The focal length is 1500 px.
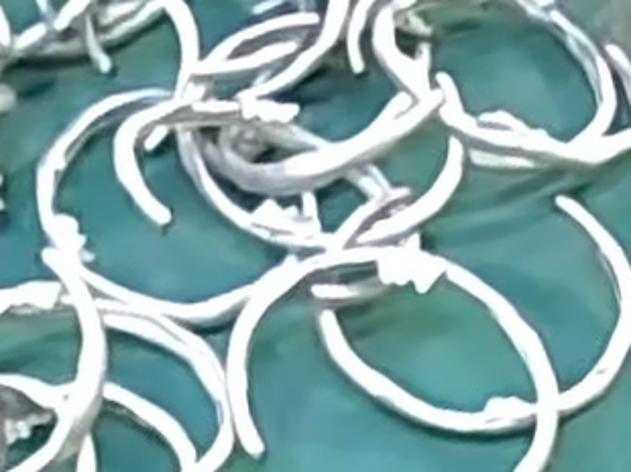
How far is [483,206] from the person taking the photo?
343 millimetres

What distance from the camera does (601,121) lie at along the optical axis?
0.347 m

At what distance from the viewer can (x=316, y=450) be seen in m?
0.308

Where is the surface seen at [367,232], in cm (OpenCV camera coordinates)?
(1.1, -0.1, 32.6)

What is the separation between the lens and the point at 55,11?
36.4 cm

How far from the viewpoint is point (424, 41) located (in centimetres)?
35.6

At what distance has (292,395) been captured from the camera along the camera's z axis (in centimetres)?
31.7

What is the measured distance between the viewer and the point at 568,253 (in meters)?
0.333

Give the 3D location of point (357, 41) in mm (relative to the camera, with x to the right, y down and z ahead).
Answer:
(10, -46, 353)

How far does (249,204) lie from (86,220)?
4.0cm

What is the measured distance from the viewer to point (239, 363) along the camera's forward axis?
30.7 centimetres

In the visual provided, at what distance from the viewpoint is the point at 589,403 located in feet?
0.995

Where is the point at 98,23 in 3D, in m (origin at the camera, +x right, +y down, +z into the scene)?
(-0.053, -0.052, 0.377)

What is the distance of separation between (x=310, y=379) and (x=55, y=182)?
3.09 inches
